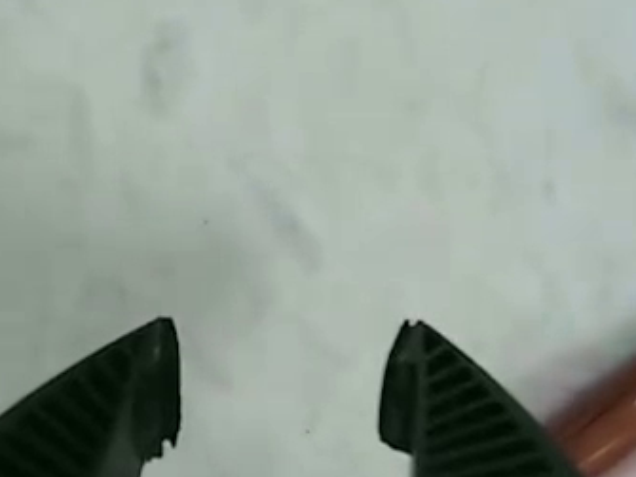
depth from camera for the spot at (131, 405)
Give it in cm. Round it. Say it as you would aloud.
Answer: Eleven centimetres.
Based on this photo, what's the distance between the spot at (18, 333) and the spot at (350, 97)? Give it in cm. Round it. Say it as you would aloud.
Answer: Nine centimetres.
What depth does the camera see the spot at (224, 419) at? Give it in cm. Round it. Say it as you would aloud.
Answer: Eighteen centimetres.
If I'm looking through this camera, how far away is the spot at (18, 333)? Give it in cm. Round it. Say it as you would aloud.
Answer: Eighteen centimetres.
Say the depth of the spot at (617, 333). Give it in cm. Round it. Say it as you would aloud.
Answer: Eighteen centimetres.
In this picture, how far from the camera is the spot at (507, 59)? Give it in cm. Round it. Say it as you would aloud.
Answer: Eighteen centimetres.
